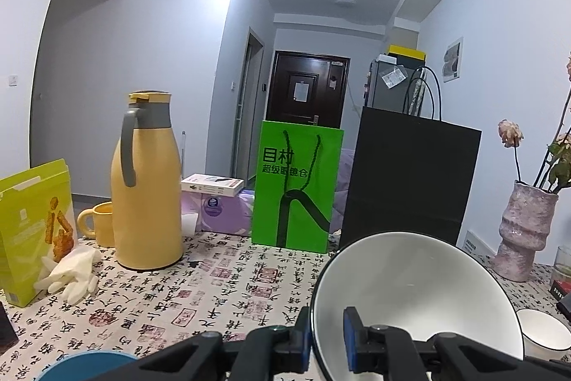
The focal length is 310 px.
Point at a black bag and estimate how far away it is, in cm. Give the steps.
Position in the image: (409, 184)
Edge pixels: (350, 176), (468, 198)
Span in pixels = sqrt((468 - 350)**2 + (198 - 176)**2) = 120 px
Real span ~ 26.3 cm
Depth = focal length * real span / span in pixels = 310 * 26.3 / 120 = 67.9 cm
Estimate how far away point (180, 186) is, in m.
0.548
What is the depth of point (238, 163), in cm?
406.9
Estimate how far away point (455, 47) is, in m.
2.057
